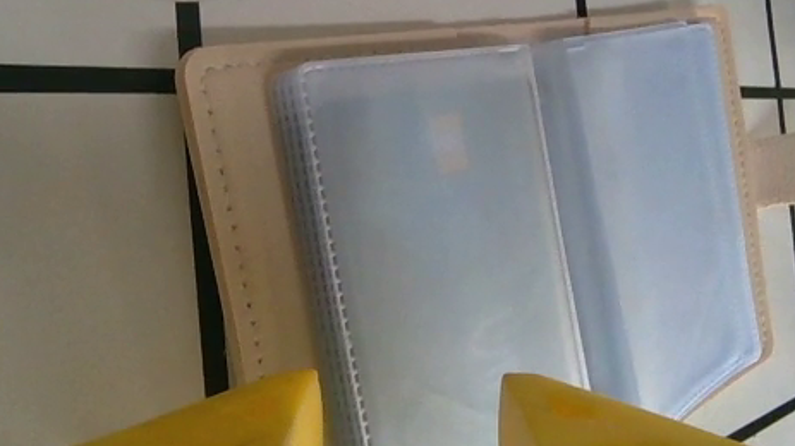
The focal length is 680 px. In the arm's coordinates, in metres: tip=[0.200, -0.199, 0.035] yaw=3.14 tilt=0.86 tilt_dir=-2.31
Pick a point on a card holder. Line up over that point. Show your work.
Card holder: at (454, 258)
Spot straight below the gripper: (342, 386)
Gap right in the image: about 0.023 m
Gap up in the image: about 0.020 m
Image right, in the arm's axes = (cos(yaw), sin(yaw)) = (cos(3.14), sin(3.14)) = (-1.000, 0.002)
Image up, in the arm's axes = (-sin(yaw), cos(yaw)) = (-0.002, -1.000)
Move = gap right * image right + gap up * image up = 0.023 * (-1.000, 0.002) + 0.020 * (-0.002, -1.000) = (-0.023, -0.020) m
New position = tip + move = (0.200, -0.199) + (-0.023, -0.020) = (0.177, -0.219) m
Distance to move = sqrt((-0.023)^2 + (-0.020)^2) = 0.030 m
Lined up to begin with (within 0.02 m)? 0.030 >= 0.02, so no
